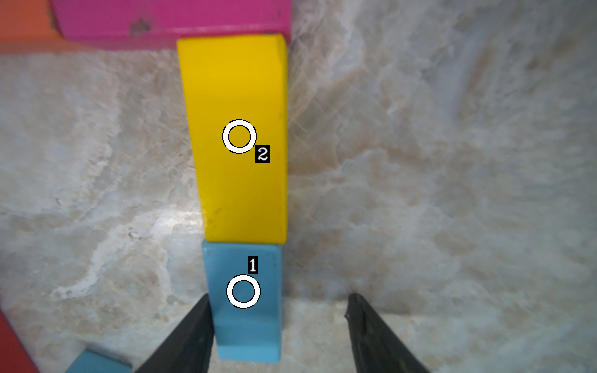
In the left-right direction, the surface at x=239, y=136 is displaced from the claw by 1.4 cm left.
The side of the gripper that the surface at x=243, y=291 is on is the left.
